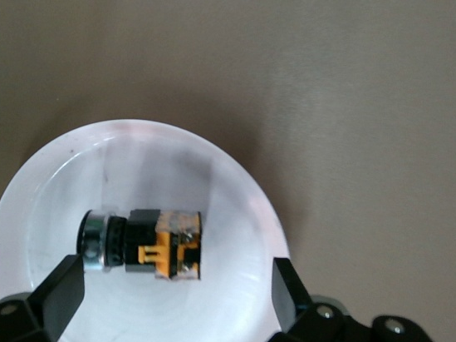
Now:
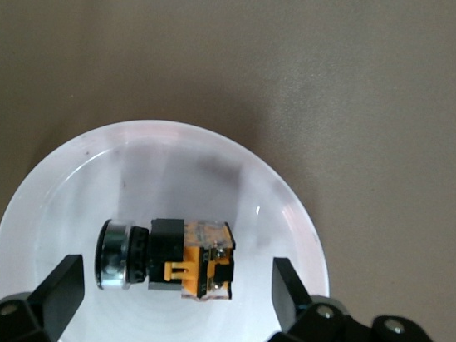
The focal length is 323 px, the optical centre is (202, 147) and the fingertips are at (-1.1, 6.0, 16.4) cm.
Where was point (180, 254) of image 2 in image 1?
[152, 239]
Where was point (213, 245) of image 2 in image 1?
[182, 230]
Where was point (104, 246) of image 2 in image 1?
[84, 234]
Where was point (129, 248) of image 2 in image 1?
[107, 235]
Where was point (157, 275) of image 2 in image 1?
[132, 257]
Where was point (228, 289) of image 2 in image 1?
[198, 270]
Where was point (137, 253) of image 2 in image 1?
[114, 239]
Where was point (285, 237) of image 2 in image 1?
[252, 224]
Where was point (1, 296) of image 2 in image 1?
[0, 294]
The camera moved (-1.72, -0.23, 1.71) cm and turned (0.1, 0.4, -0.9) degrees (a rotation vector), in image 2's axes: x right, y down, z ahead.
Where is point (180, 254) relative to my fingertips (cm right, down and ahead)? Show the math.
Match in image 1: (152, 239)
Lens distortion: small
Corrected for the turn = (152, 239) rotated by (-0.1, -0.4, 0.9) degrees = (148, 239)
Disparity in x = 148 - 180 = -32 px
Pixels from centre = 148 - 202 = -54 px
Depth = (focal length * move right - pixels from centre * move ahead) / disparity = (323 * (-1.72) - (-54) * 1.71) / (-32) = (-555.56 - (-92.34)) / (-32) = -463.22 / (-32) = 14.5 cm
Right of the camera = (x - centre x) * depth / focal length = (180 - 202) * 14.5 / 323 = -1.0 cm
Down from the camera = (y - centre y) * depth / focal length = (254 - 147) * 14.5 / 323 = 4.8 cm
From the fingertips = (right, down, depth) - fingertips = (-1.0, 4.8, 14.5) - (-1.1, 6.0, 16.4) = (0.1, -1.2, -1.9) cm
Between the fingers? maybe
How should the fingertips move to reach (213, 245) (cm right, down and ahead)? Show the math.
Match in image 1: (182, 230)
Lens distortion: small
Corrected for the turn = (182, 230) rotated by (-0.1, -0.4, 0.9) degrees = (178, 230)
Disparity in x = 178 - 213 = -35 px
Pixels from centre = 178 - 202 = -24 px
Depth = (focal length * move right - pixels from centre * move ahead) / disparity = (323 * (-1.72) - (-24) * 1.71) / (-35) = (-555.56 - (-41.04)) / (-35) = -514.52 / (-35) = 14.7 cm
Right of the camera = (x - centre x) * depth / focal length = (213 - 202) * 14.7 / 323 = 0.5 cm
Down from the camera = (y - centre y) * depth / focal length = (245 - 147) * 14.7 / 323 = 4.5 cm
From the fingertips = (right, down, depth) - fingertips = (0.5, 4.5, 14.7) - (-1.1, 6.0, 16.4) = (1.6, -1.5, -1.7) cm
Between the fingers? maybe
